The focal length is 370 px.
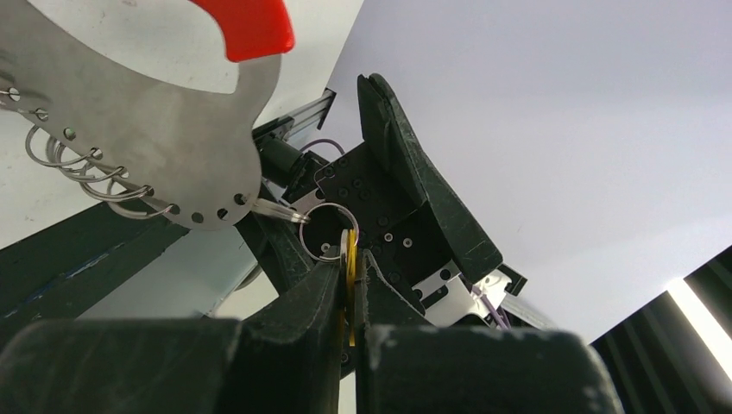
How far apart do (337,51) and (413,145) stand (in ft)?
1.859

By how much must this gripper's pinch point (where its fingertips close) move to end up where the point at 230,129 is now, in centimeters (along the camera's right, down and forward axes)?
(-5.4, -5.3, 1.6)

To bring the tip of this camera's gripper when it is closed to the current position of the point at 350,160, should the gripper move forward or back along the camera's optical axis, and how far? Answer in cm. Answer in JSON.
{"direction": "forward", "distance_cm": 6.0}

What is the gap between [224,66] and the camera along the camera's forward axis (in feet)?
1.162

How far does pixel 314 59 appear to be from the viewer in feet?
1.895

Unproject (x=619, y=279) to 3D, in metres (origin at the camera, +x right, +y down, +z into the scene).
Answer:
(0.619, 0.163, 0.897)

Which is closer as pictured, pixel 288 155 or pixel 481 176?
pixel 288 155

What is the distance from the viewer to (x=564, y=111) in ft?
2.424

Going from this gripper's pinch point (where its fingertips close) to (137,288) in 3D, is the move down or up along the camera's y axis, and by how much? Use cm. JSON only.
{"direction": "down", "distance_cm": 7.5}

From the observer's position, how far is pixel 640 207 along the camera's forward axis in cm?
80.4

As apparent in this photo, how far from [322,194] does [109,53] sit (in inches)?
6.23

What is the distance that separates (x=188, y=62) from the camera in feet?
0.984

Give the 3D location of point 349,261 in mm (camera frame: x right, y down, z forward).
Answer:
(-5, 17, 125)

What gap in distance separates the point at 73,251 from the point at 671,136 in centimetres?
95.6

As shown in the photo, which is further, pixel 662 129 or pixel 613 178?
pixel 613 178

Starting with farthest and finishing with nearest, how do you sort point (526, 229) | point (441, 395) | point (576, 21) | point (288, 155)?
point (526, 229) → point (576, 21) → point (288, 155) → point (441, 395)

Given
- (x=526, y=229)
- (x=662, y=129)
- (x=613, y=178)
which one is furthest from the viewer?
(x=526, y=229)

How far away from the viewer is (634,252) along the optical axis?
33.65 inches

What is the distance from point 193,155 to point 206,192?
0.72 inches

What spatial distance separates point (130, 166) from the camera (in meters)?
0.170

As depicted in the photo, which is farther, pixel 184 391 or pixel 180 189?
pixel 180 189

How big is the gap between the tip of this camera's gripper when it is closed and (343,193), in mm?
66

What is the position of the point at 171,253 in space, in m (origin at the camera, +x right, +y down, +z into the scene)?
(-0.248, 0.053, 0.479)

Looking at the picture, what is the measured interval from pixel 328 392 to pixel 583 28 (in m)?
0.787

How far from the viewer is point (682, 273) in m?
0.855

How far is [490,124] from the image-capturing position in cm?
77.5
